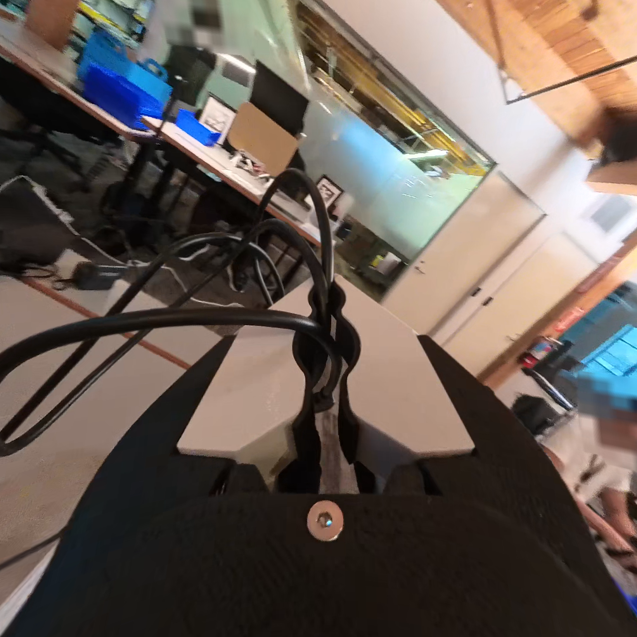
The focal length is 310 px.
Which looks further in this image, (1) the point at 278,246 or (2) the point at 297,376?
(1) the point at 278,246

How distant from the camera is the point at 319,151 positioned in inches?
141.88

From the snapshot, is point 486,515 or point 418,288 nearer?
point 486,515

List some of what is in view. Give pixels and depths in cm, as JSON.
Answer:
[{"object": "brown strip", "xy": [159, 352], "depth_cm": 72.3}]

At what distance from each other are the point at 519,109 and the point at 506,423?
14.900 ft

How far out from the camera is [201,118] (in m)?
2.388

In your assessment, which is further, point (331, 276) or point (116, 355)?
point (116, 355)

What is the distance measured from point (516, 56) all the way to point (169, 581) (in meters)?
4.504

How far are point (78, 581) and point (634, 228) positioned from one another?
18.478 feet

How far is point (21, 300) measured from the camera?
2.024 ft

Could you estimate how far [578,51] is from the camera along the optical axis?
276.7cm

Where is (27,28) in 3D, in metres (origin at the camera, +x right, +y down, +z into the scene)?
(-1.936, -1.942, 2.050)

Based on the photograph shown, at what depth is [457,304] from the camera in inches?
174.36

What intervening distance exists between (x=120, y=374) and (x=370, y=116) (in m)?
3.891

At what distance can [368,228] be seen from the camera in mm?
4005

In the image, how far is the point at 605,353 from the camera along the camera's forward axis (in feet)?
14.730

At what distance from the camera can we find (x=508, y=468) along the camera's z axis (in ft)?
0.202

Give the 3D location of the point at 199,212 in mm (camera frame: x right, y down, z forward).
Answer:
(-752, -687, 1983)
